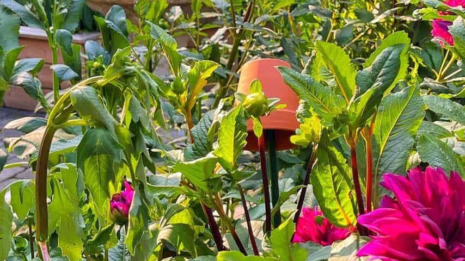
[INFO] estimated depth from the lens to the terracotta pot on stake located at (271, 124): 1.60 m
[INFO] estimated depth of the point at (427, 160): 1.57 m
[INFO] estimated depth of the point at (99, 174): 1.51 m
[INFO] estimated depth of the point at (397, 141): 1.55 m
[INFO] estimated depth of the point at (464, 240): 1.49 m
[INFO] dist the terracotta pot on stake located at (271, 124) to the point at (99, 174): 0.28 m
